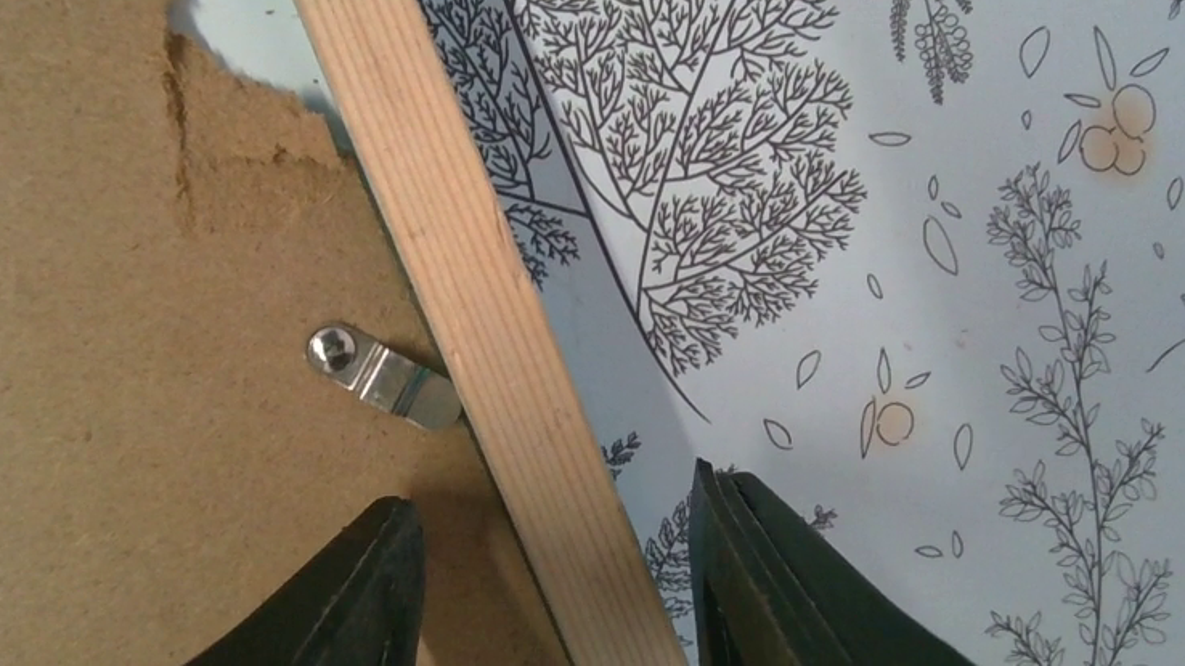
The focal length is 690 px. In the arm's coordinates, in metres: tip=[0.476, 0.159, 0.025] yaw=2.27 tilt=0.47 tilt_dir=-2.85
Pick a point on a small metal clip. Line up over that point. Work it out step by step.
Small metal clip: pixel (392, 384)
Spot straight below the gripper: (553, 531)
Offset right in the image ≈ -0.022 m
Offset up in the image ≈ 0.020 m
Image right, in the arm's axes = (cos(yaw), sin(yaw)) = (cos(2.27), sin(2.27)) = (-0.644, 0.765)
Image up, in the arm's axes = (-sin(yaw), cos(yaw)) = (-0.765, -0.644)
Move = offset right × image right + offset up × image up = -0.022 × (-0.644, 0.765) + 0.020 × (-0.765, -0.644) = (-0.001, -0.030) m
Target = tip + move = (0.476, 0.159) + (-0.001, -0.030) = (0.475, 0.129) m
Length of the move = √((-0.001)² + (-0.030)²) = 0.030 m
Lined up to begin with (within 0.02 m)? 0.030 ≥ 0.02, so no
